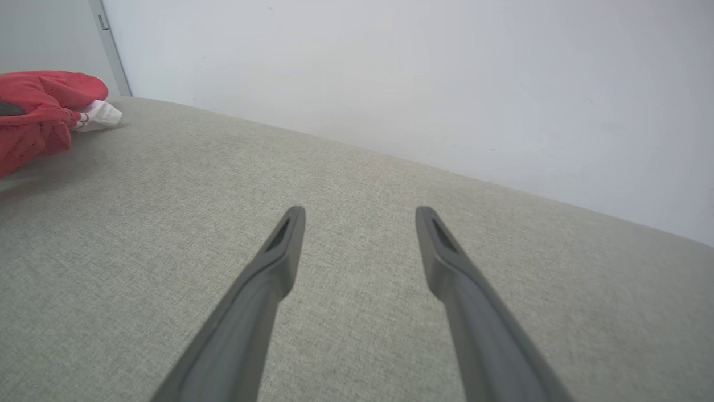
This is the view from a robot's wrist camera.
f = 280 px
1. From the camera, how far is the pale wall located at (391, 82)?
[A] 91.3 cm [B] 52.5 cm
[B] 52.5 cm
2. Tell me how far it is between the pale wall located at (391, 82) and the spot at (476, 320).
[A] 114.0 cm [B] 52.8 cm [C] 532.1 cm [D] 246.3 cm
[B] 52.8 cm
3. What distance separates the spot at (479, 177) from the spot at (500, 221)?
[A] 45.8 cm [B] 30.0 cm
[B] 30.0 cm
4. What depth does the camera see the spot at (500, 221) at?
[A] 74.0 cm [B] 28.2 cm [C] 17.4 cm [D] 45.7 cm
[B] 28.2 cm
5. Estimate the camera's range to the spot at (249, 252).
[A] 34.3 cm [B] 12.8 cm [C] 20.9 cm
[C] 20.9 cm
